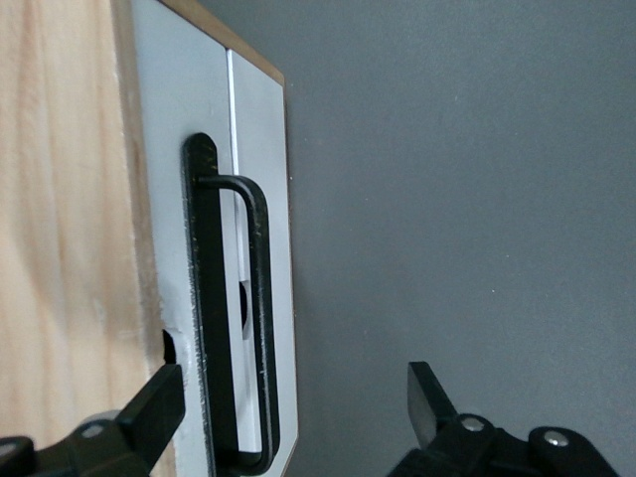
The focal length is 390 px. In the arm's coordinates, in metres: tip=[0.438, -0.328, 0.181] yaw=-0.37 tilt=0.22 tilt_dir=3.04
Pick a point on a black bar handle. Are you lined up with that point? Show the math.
Black bar handle: pixel (245, 462)
Where the gripper would land: (353, 280)
Gap right in the image ≈ -0.043 m
Gap up in the image ≈ -0.069 m
Image right, in the arm's axes = (cos(yaw), sin(yaw)) = (cos(-0.37), sin(-0.37)) = (0.932, -0.362)
Image up, in the arm's axes = (-sin(yaw), cos(yaw)) = (0.362, 0.932)
Move = gap right * image right + gap up * image up = -0.043 * (0.932, -0.362) + (-0.069) * (0.362, 0.932) = (-0.065, -0.049) m
Target = tip + move = (0.438, -0.328) + (-0.065, -0.049) = (0.373, -0.377) m
Distance to move = sqrt((-0.065)^2 + (-0.049)^2) = 0.081 m
Lined up (within 0.02 m)? 0.081 >= 0.02, so no
